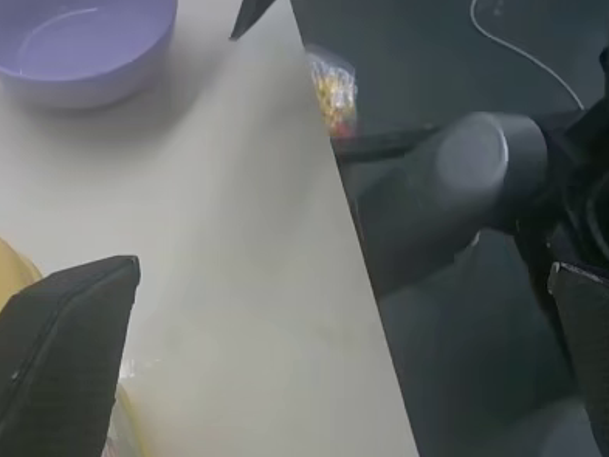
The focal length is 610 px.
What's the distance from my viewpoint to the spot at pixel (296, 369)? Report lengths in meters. 0.312
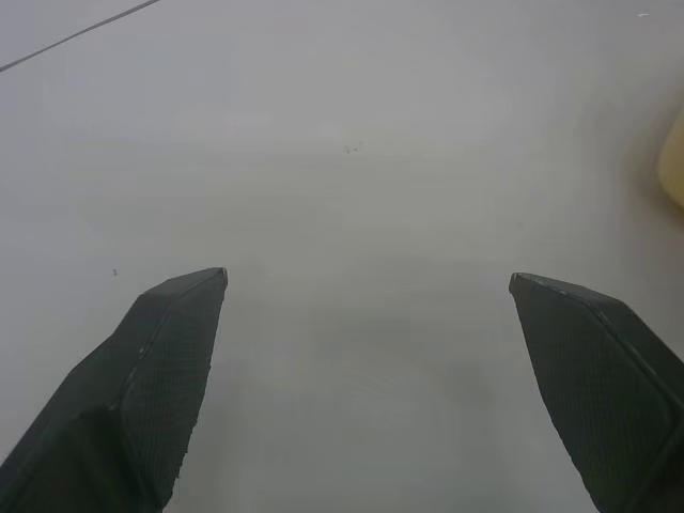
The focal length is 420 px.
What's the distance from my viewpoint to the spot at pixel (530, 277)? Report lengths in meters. 0.095
